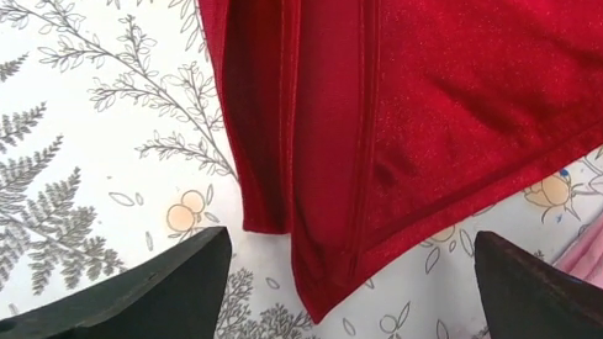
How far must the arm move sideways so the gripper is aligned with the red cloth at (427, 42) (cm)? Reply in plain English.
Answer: To line the gripper up with the red cloth at (427, 42), it needs to move 2.7cm right.
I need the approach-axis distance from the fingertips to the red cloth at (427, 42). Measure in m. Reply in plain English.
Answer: The forward distance from the fingertips along the tool axis to the red cloth at (427, 42) is 0.068m.
